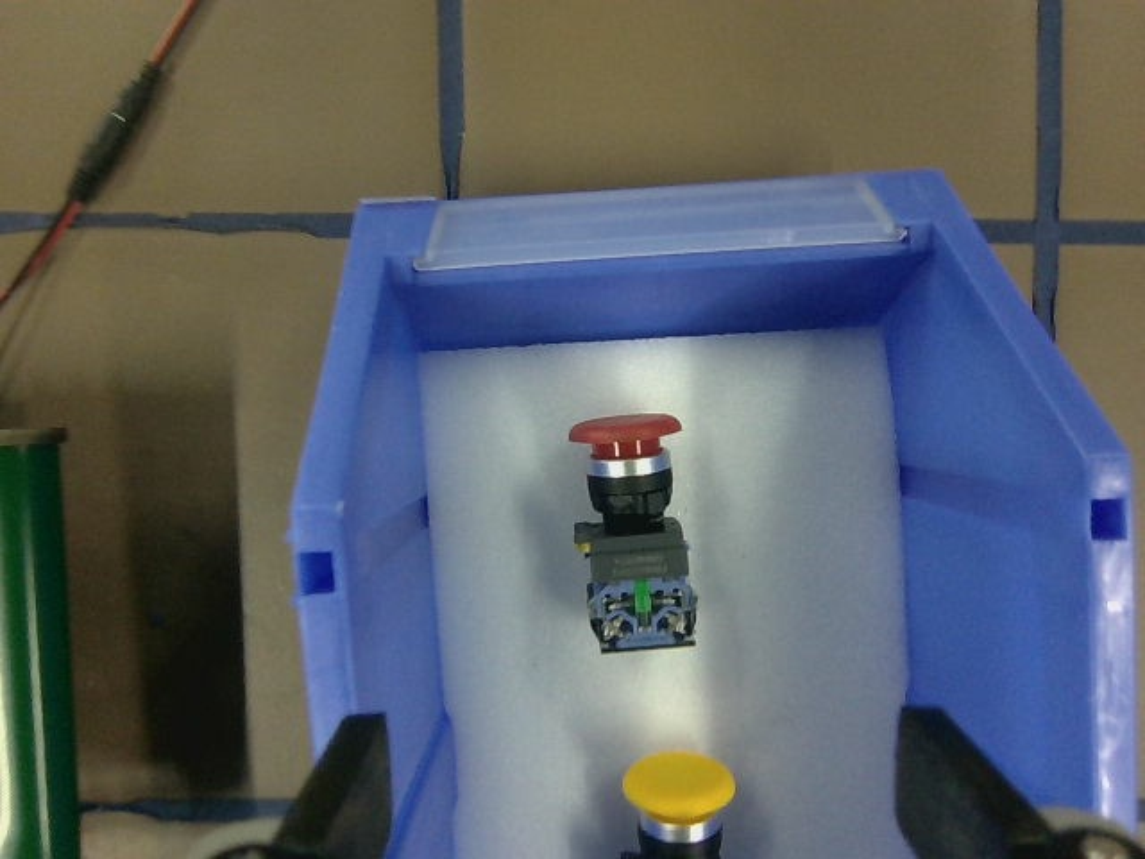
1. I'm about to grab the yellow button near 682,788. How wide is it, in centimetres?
3.9 cm
